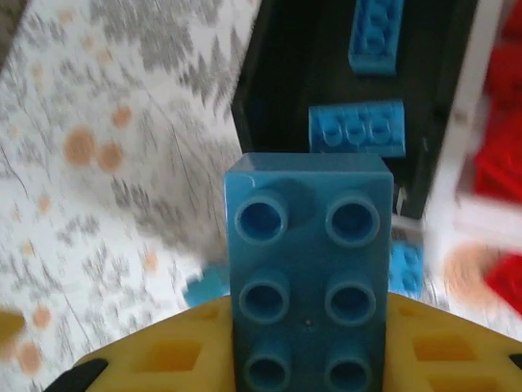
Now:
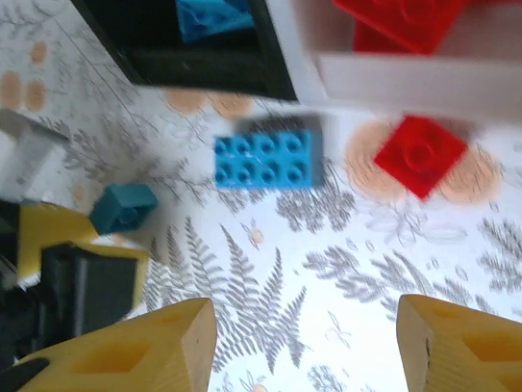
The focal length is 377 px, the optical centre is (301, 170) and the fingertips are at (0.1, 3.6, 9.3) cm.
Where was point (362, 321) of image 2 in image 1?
out of view
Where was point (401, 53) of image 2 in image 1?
[515, 201]
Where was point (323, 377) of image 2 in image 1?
out of view
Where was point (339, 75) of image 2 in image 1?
[473, 216]
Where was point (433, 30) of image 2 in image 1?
out of view
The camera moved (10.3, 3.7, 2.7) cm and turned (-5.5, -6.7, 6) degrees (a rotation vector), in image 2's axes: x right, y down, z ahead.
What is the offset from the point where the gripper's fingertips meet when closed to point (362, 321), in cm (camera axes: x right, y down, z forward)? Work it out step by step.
Same point in image 1: out of view, so can't triangulate
Estimated depth ≈ 20.8 cm
Right of the camera = (x - centre x) · depth / focal length = (362 - 301) · 20.8 / 377 = 3.4 cm
Down from the camera = (y - centre y) · depth / focal length = (321 - 170) · 20.8 / 377 = 8.3 cm
From the fingertips = (right, down, depth) - fingertips = (3.4, 8.3, 20.8) - (0.1, 3.6, 9.3) = (3.3, 4.7, 11.5) cm
If I closed now, would that point be between the fingertips? no
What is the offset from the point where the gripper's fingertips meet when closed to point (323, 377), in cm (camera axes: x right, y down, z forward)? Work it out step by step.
Same point in image 1: out of view, so can't triangulate
Estimated depth ≈ 21.9 cm
Right of the camera = (x - centre x) · depth / focal length = (323 - 301) · 21.9 / 377 = 1.3 cm
Down from the camera = (y - centre y) · depth / focal length = (377 - 170) · 21.9 / 377 = 12.0 cm
From the fingertips = (right, down, depth) - fingertips = (1.3, 12.0, 21.9) - (0.1, 3.6, 9.3) = (1.2, 8.4, 12.6) cm
If I closed now, would that point be between the fingertips? no
